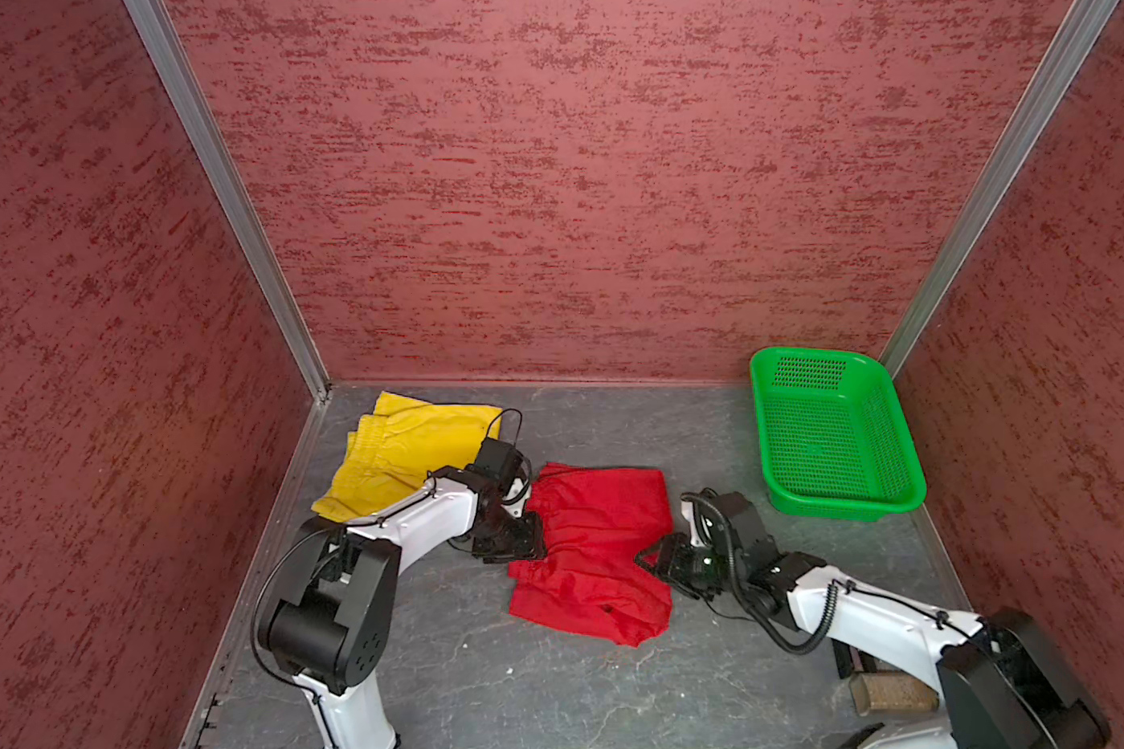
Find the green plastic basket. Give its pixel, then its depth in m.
(833, 434), 1.152 m
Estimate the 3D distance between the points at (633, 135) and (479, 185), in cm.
25.3
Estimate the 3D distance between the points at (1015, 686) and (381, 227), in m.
1.02
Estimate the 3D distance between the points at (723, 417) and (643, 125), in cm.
57.7
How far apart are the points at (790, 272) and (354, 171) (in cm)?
76.4
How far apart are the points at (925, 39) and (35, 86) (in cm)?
106.1
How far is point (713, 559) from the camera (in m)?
0.76
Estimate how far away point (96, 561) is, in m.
0.68
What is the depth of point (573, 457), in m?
1.13
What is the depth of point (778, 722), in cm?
82.4
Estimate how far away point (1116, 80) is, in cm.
73.4
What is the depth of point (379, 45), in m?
0.78
